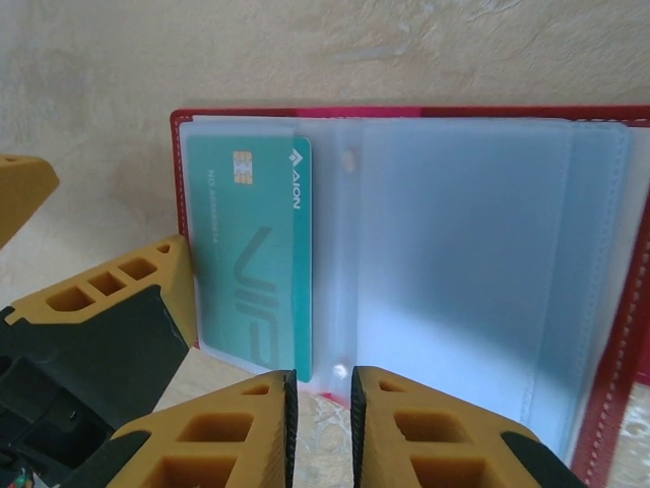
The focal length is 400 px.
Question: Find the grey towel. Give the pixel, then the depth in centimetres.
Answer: I can't answer that: there isn't a grey towel in the photo.

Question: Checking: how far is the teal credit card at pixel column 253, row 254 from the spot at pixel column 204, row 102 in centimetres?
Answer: Looks like 7 centimeters.

